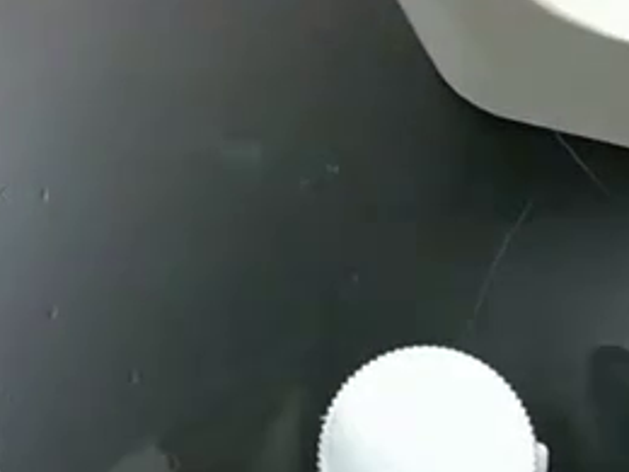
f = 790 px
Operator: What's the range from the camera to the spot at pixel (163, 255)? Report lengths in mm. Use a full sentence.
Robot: The spot at pixel (163, 255) sits 180 millimeters from the camera.
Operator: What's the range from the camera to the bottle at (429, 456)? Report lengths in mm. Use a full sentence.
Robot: The bottle at (429, 456) sits 110 millimeters from the camera.
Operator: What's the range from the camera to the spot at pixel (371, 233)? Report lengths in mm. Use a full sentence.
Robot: The spot at pixel (371, 233) sits 167 millimeters from the camera.
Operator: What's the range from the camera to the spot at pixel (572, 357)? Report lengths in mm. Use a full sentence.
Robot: The spot at pixel (572, 357) sits 151 millimeters from the camera.
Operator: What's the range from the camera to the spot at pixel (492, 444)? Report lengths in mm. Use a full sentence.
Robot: The spot at pixel (492, 444) sits 109 millimeters from the camera.
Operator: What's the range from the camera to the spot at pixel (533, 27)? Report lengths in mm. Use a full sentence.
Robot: The spot at pixel (533, 27) sits 105 millimeters from the camera.
